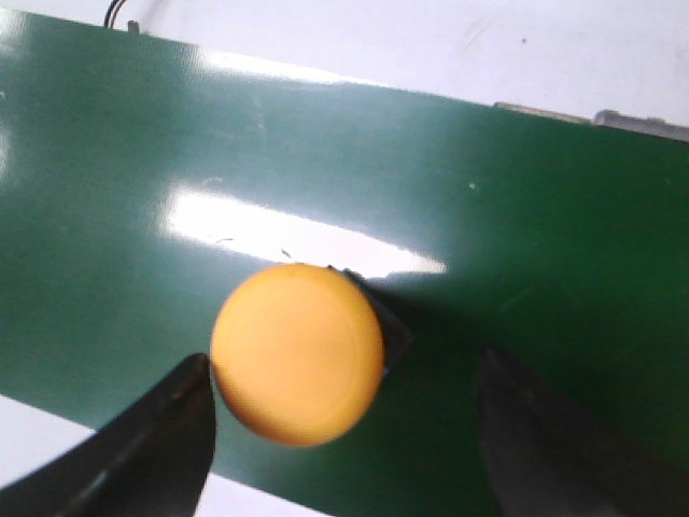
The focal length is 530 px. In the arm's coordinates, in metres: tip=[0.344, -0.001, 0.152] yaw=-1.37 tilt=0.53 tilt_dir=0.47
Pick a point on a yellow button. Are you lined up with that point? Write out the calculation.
Yellow button: pixel (297, 345)
Going straight down, the gripper lands at: (354, 391)
Error right in the picture ≈ -0.009 m
Error up in the picture ≈ 0.010 m
Picture right, in the arm's axes = (cos(yaw), sin(yaw)) = (cos(-1.37), sin(-1.37)) = (0.199, -0.980)
Picture up, in the arm's axes = (-sin(yaw), cos(yaw)) = (0.980, 0.199)
Move = error right × picture right + error up × picture up = -0.009 × (0.199, -0.980) + 0.010 × (0.980, 0.199) = (0.008, 0.011) m
New position = tip + move = (0.344, -0.001) + (0.008, 0.011) = (0.352, 0.010) m
Distance to move = √(0.008² + 0.011²) = 0.014 m
Lined up (within 0.02 m)? 0.014 < 0.02, so yes
